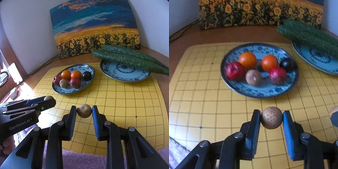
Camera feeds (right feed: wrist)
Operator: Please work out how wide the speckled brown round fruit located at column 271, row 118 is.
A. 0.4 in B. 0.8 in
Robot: B.
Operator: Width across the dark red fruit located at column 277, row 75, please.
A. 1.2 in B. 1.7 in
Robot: A.
